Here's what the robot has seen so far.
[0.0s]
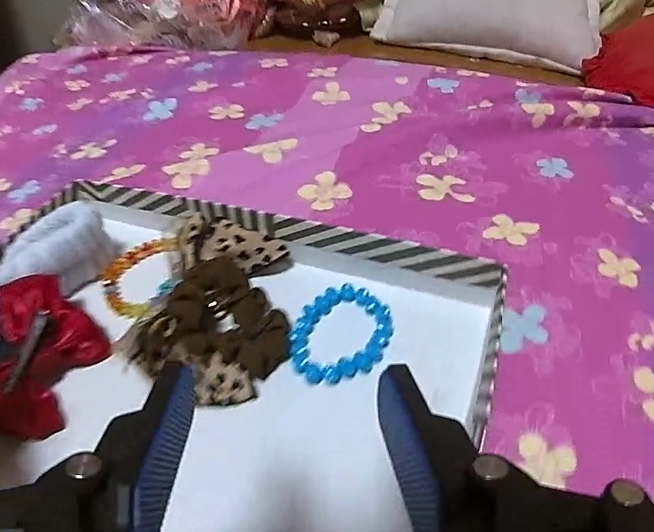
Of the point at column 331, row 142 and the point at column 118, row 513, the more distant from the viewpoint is the point at column 331, row 142.
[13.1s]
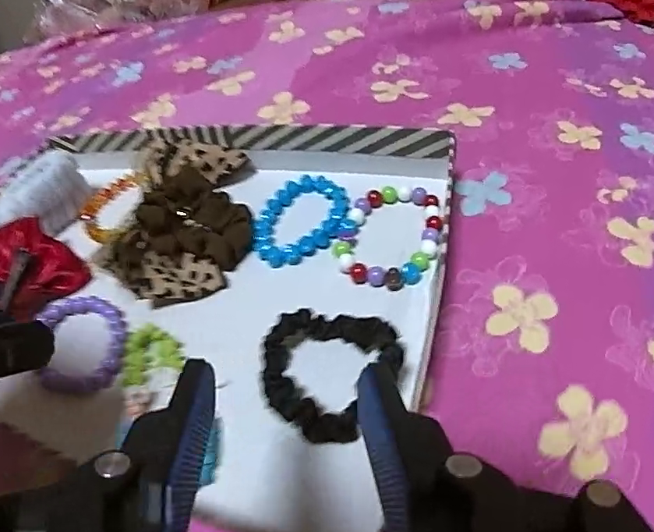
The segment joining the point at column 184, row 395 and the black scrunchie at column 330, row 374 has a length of 0.113 m.
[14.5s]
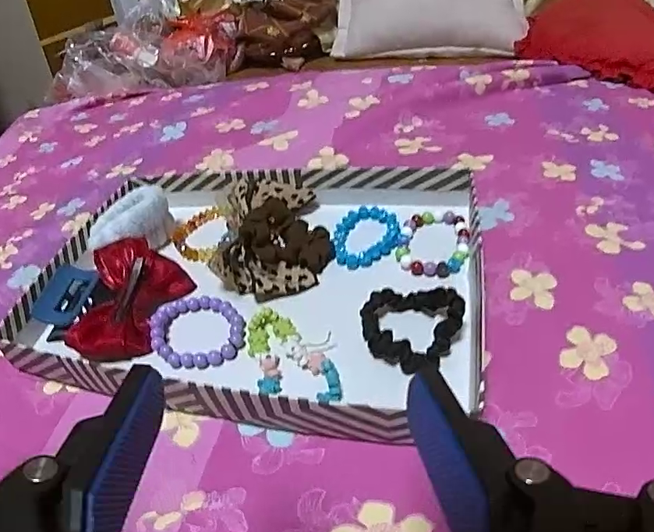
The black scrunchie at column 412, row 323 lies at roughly 0.300 m from the camera.
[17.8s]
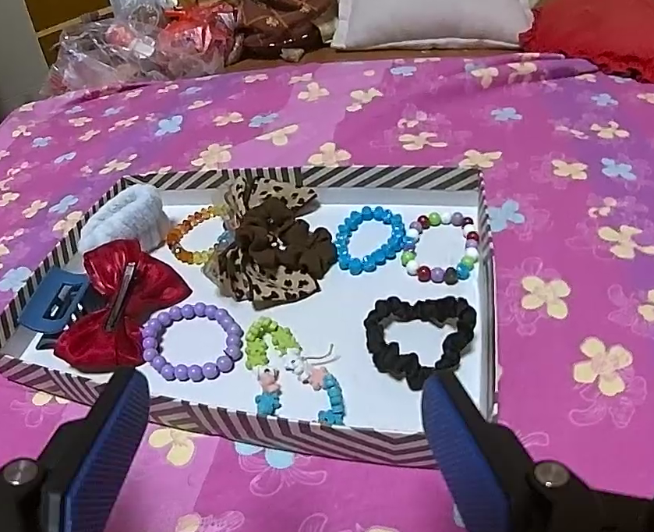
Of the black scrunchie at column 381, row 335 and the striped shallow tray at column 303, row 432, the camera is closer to the striped shallow tray.
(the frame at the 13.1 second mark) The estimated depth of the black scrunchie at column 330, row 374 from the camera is 0.209 m.
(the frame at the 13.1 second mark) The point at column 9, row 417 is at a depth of 0.209 m.
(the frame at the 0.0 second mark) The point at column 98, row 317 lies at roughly 0.284 m from the camera.
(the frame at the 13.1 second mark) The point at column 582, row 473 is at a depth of 0.159 m.
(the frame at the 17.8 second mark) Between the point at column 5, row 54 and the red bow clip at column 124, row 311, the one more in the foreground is the red bow clip at column 124, row 311.
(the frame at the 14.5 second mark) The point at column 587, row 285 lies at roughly 0.301 m from the camera.
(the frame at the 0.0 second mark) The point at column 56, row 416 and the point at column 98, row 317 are 0.079 m apart.
